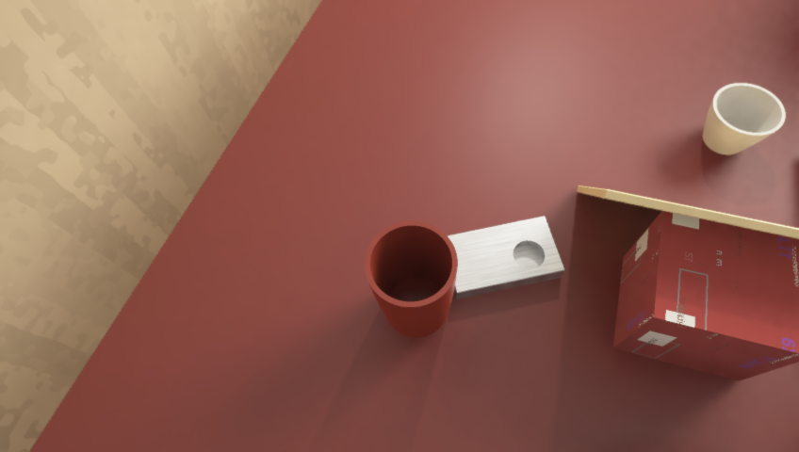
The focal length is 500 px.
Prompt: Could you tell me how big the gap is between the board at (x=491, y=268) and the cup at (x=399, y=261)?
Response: roughly 0.004 meters

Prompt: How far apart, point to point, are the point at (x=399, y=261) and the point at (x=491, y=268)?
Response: roughly 0.062 meters

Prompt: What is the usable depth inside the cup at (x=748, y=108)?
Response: roughly 0.027 meters

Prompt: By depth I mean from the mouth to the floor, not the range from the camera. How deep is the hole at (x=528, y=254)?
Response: roughly 0.008 meters

